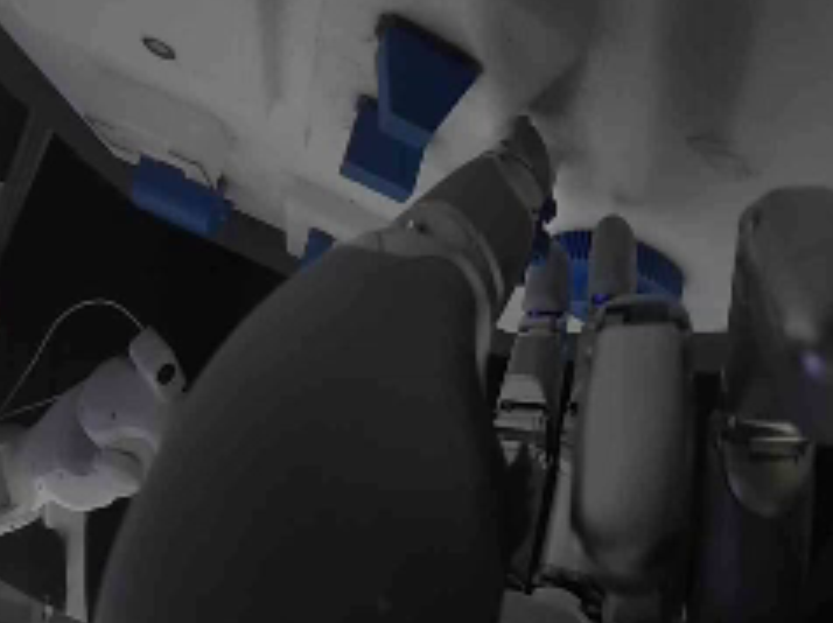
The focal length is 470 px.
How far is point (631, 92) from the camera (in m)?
0.094
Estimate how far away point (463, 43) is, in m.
0.087
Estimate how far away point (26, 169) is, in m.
1.186
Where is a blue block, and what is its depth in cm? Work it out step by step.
Location: (372, 159)
Opposite edges: (350, 135), (417, 166)
Size in the image = √((417 − 350)² + (166 − 135)²) = 74 px
Actual size ≈ 1.9 cm
Depth = focal length × actual size / size in the image = 470 × 1.9 / 74 = 12.1 cm
